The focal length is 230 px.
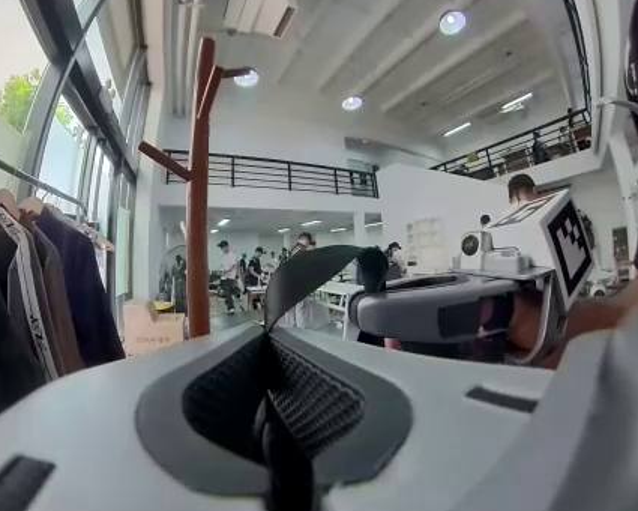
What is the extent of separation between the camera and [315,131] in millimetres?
5663

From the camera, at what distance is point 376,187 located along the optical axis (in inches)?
269.96

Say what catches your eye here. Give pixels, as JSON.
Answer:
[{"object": "strap", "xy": [275, 429]}]

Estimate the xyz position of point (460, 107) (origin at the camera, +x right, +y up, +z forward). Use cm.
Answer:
(490.8, 452.4, 626.6)

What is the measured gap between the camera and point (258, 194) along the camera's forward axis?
16.100 feet

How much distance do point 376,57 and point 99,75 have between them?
570.6 cm

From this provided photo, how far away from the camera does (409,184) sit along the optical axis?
5949 mm

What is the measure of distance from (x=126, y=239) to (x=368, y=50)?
247.80 inches

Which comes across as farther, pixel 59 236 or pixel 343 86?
pixel 343 86

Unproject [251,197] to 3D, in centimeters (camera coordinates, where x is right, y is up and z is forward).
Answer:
(-149.1, 129.4, 481.1)

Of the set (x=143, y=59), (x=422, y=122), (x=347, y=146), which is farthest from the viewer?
(x=422, y=122)

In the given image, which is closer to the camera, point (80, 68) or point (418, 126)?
point (80, 68)

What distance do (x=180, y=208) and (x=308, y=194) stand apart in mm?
3085

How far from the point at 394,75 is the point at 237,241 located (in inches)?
237.27

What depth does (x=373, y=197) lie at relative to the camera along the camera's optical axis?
667.8 centimetres

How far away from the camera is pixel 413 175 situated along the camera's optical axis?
5.859 m

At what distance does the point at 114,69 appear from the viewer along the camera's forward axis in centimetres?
140.7

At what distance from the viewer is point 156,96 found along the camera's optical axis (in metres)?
2.787
